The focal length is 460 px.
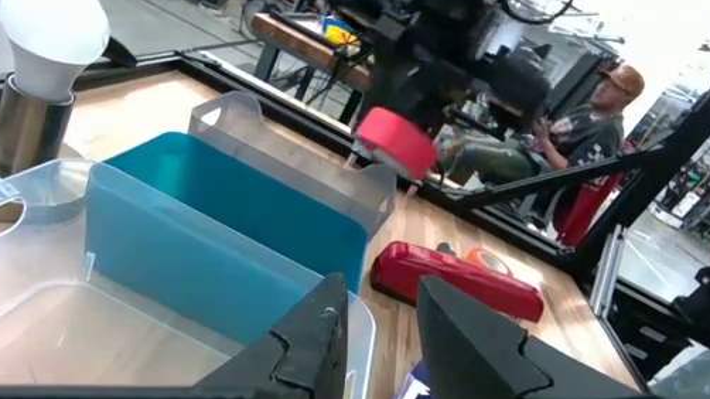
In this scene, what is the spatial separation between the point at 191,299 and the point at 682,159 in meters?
0.715

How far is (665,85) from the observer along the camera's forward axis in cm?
365.2

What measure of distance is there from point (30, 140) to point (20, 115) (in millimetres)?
18

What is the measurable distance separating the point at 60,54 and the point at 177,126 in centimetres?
27.7

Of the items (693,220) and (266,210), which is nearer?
(266,210)

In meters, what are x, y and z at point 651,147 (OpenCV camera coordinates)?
(0.439, -0.076, 0.689)

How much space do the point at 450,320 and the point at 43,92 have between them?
0.322 metres

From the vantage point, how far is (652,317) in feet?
2.631

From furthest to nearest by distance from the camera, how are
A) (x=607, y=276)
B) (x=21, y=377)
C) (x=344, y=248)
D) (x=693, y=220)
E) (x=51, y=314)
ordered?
(x=693, y=220)
(x=607, y=276)
(x=344, y=248)
(x=51, y=314)
(x=21, y=377)

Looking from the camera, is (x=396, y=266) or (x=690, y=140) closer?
(x=396, y=266)

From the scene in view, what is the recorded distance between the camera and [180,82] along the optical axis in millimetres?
692

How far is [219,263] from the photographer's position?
0.917ft

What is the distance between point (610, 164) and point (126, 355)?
0.702m

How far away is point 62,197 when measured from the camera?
27.8cm

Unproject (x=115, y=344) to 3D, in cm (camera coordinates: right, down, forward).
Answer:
(-14.4, 8.7, 26.5)

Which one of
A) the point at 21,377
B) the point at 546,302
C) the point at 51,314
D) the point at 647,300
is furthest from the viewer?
the point at 647,300

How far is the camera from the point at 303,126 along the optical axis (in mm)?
757

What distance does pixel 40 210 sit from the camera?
282 millimetres

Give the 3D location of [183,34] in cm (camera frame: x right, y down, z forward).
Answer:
(-135.6, -129.5, 362.2)

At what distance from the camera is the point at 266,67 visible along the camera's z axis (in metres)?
1.748

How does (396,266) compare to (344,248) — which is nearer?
(344,248)

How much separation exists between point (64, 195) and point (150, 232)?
0.059m

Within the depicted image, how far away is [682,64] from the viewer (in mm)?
3588
